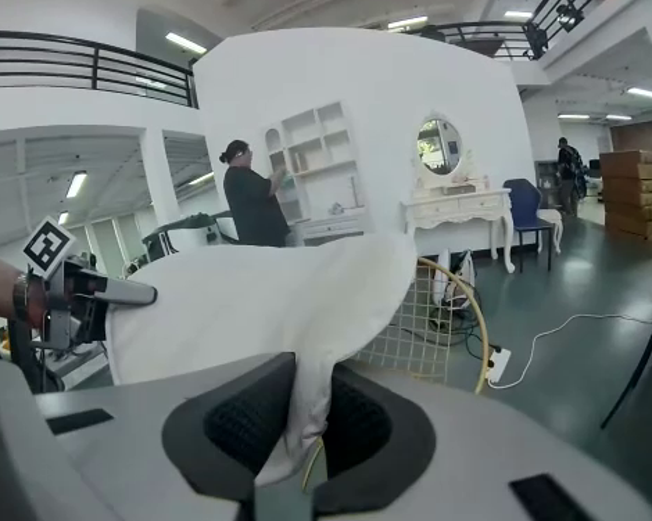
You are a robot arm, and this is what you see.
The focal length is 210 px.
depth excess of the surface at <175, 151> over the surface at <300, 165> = 1.0 m
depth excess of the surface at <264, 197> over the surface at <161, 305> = 1.3 m
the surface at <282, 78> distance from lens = 2.0 m
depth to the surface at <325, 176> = 2.3 m
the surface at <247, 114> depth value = 2.3 m
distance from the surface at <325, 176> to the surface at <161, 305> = 2.3 m
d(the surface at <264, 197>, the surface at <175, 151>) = 3.3 m
